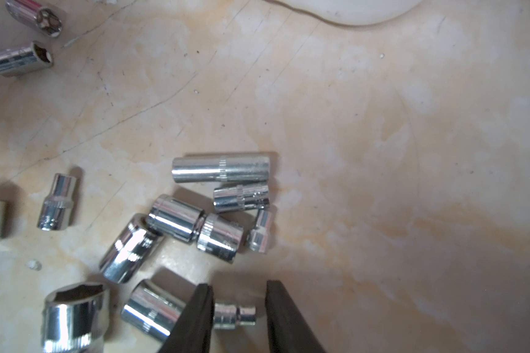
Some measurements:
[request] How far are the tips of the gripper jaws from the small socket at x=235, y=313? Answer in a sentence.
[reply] From the fingertips, the distance to the small socket at x=235, y=313 comes to 0.8 cm.
